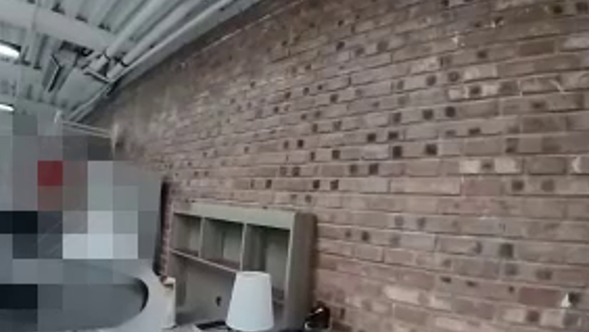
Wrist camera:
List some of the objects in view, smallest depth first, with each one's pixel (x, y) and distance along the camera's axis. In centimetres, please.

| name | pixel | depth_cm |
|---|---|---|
| white lamp | [249, 307] | 95.5 |
| gray shelf unit | [209, 243] | 145.8 |

